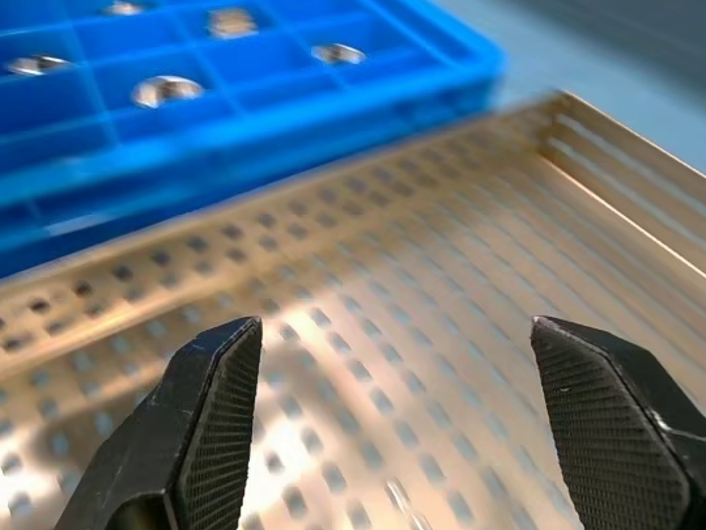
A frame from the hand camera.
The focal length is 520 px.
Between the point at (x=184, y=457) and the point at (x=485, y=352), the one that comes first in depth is the point at (x=184, y=457).
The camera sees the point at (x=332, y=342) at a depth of 20.6 cm.
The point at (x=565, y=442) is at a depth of 9.0 cm.
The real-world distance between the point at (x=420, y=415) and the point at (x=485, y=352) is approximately 4.1 cm.
